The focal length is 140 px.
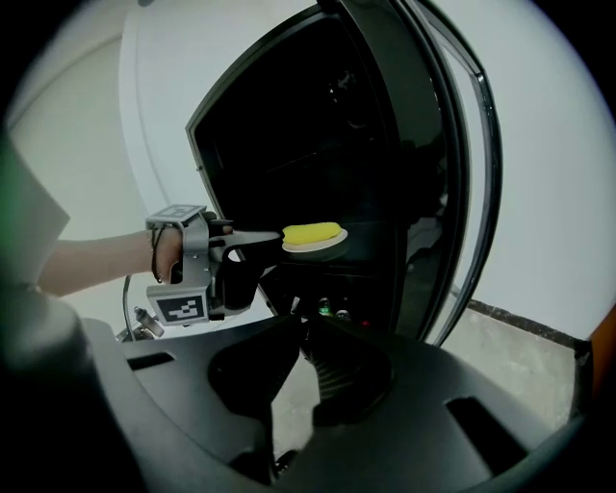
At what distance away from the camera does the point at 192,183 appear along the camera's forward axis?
0.514 metres

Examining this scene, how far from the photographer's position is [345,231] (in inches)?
14.12

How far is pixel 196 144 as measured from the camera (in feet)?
0.743

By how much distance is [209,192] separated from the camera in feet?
0.910

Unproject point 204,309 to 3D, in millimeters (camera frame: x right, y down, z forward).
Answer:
(-103, 64, 119)

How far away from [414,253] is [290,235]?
1.010 ft

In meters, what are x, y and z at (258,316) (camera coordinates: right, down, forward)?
(-0.298, 0.423, 0.785)

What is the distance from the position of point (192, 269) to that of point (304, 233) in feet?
0.941

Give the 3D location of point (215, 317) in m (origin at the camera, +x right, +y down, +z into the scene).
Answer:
(-0.111, 0.086, 0.144)

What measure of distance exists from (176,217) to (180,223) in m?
0.021

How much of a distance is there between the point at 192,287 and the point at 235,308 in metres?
0.070

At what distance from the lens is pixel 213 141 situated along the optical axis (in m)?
0.249

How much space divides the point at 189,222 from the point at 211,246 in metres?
0.038

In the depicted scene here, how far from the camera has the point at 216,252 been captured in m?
0.148

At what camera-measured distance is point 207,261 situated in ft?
0.424

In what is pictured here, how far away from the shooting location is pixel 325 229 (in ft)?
1.217

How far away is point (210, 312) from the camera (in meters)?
0.140

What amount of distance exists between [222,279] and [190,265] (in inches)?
1.84
